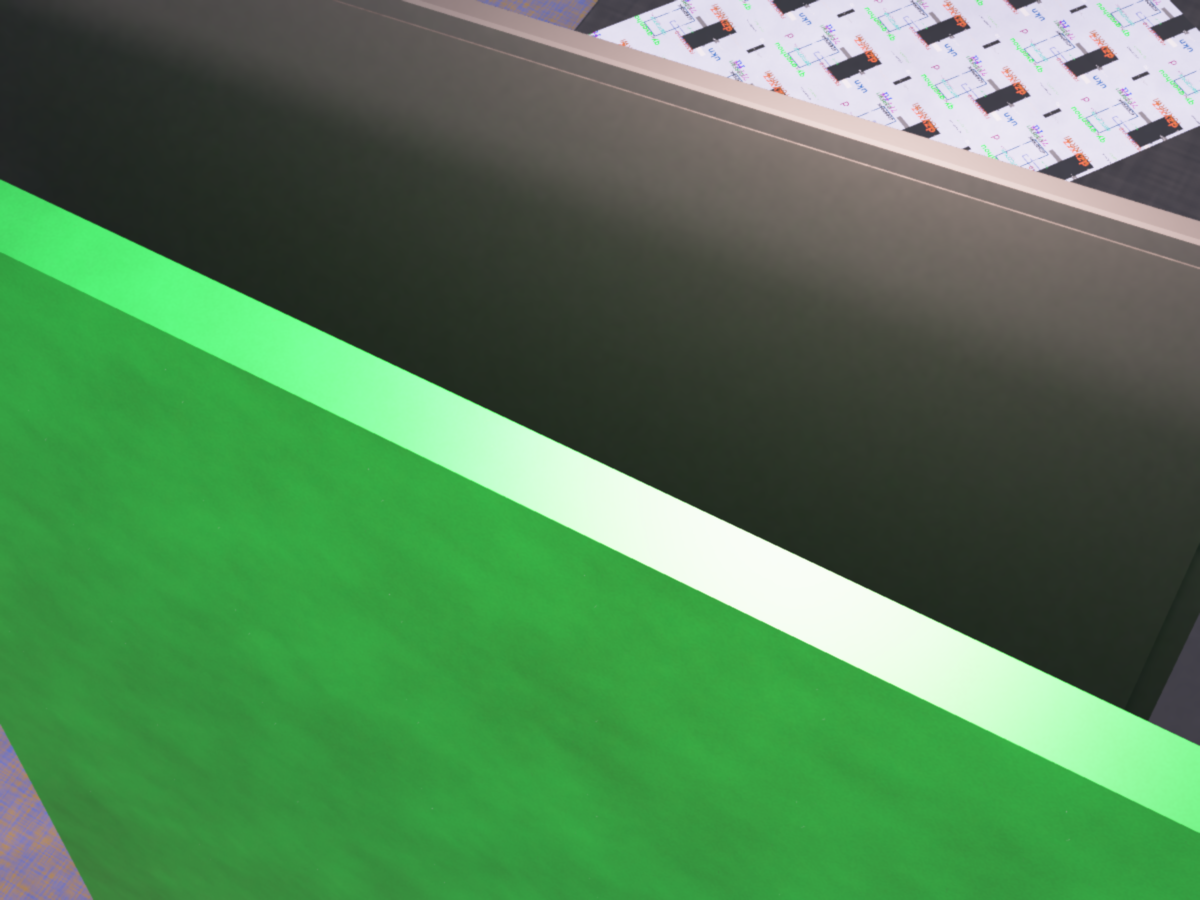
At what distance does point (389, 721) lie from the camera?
2.191ft

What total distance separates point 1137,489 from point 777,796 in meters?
0.15

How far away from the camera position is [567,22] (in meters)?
2.36

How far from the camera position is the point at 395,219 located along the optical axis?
2.204 feet

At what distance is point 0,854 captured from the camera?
180.1 cm

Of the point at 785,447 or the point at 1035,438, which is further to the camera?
the point at 785,447

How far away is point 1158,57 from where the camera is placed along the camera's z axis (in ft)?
3.70

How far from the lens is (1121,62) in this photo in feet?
3.69

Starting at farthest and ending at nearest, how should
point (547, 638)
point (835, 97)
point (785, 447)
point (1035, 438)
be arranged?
1. point (835, 97)
2. point (785, 447)
3. point (1035, 438)
4. point (547, 638)

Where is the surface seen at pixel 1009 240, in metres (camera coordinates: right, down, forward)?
(0.110, -0.056, 0.564)

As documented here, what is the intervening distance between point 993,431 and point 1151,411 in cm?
5.3

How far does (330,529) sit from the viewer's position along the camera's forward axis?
1.902 feet

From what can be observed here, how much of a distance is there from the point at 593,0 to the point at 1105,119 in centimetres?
135.1

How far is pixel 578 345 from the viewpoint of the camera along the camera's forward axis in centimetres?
68.6

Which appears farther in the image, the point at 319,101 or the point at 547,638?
the point at 319,101

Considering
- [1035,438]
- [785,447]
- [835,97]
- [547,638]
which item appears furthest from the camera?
[835,97]

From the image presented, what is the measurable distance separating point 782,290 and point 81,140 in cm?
25.3

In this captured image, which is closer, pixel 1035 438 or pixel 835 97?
pixel 1035 438

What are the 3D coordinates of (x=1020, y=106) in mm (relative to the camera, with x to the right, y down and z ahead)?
(223, -182, 1108)

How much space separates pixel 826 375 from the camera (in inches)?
25.37

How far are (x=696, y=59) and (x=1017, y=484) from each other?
533mm

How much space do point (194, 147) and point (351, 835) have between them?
10.32 inches

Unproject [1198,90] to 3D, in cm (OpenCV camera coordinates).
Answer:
(31.9, -19.1, 111.4)
